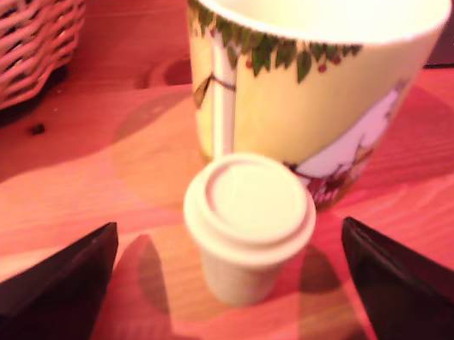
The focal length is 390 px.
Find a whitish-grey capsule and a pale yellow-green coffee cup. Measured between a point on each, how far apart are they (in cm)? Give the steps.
Whitish-grey capsule: at (247, 223), depth ≈ 10.1 cm
Pale yellow-green coffee cup: at (313, 64), depth ≈ 10.0 cm
Offset across the image ≈ 4.4 cm
Depth offset = 10.1 − 10.0 = 0.1 cm
Straight-line distance = √(offset across the image² + depth offset²) = √(4.4² + 0.1²) = 4.4 cm
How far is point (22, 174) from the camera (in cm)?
16.4
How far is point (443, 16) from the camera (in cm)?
10.7
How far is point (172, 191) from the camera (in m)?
0.160
